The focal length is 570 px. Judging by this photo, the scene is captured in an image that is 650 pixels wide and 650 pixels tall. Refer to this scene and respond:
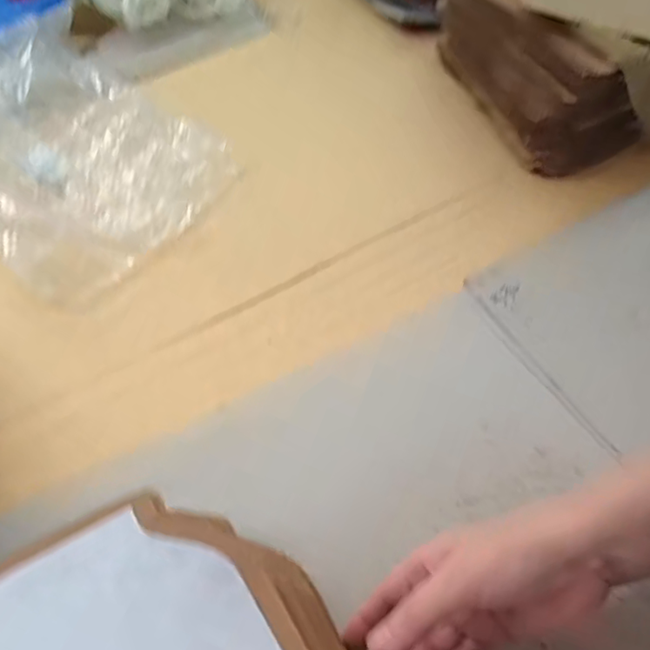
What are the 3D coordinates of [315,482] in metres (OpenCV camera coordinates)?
(-0.006, 0.118, 0.419)

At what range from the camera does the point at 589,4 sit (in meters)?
0.782

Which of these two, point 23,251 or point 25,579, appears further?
point 23,251

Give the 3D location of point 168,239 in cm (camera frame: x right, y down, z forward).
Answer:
(-13.6, -7.1, 54.3)

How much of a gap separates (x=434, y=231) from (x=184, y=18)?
0.443 meters

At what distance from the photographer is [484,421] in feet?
1.368

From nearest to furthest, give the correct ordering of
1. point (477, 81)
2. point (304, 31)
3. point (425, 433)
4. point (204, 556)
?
1. point (204, 556)
2. point (425, 433)
3. point (477, 81)
4. point (304, 31)

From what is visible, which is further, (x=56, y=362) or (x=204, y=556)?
(x=56, y=362)

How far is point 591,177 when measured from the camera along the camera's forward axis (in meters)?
0.558

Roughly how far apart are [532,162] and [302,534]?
1.307 feet

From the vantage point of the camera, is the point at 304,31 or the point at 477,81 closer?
the point at 477,81

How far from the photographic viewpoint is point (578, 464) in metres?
0.379

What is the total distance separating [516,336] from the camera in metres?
0.454

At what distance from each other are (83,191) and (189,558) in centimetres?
41.4

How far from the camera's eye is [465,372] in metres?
0.446

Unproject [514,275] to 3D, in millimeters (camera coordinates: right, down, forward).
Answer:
(163, -41, 483)

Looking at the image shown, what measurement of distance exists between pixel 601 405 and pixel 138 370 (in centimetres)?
36.9

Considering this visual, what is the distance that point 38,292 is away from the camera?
537 millimetres

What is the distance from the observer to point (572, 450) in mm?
386

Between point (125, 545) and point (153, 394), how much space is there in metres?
0.186

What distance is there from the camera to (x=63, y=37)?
0.696m

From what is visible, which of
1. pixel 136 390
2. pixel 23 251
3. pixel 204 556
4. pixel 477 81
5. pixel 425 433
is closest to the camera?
pixel 204 556

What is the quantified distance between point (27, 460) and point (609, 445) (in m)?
0.426
